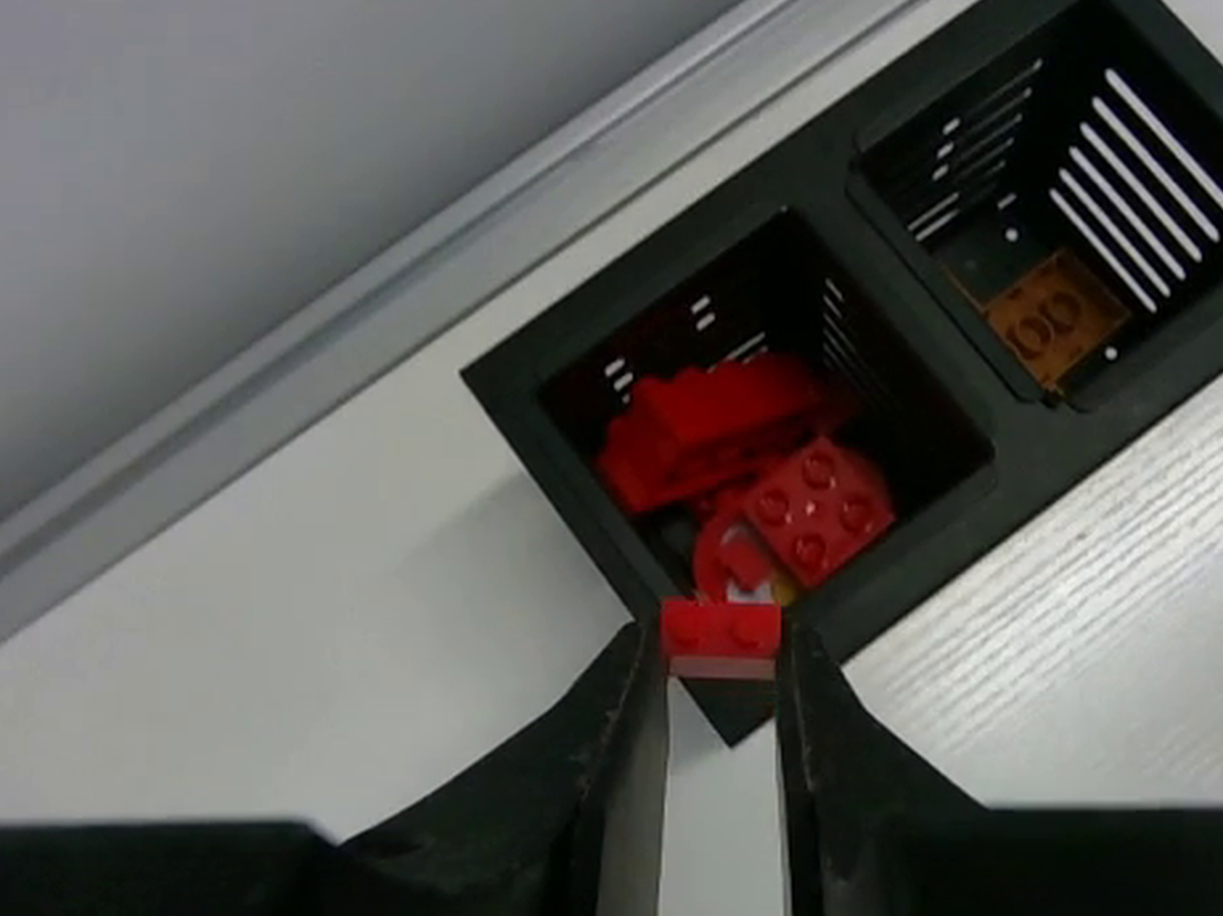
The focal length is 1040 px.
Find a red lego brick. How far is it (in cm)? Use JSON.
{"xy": [821, 509], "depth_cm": 29.0}
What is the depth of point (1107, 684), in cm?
34.7
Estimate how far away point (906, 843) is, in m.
0.034
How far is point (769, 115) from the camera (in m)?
0.393
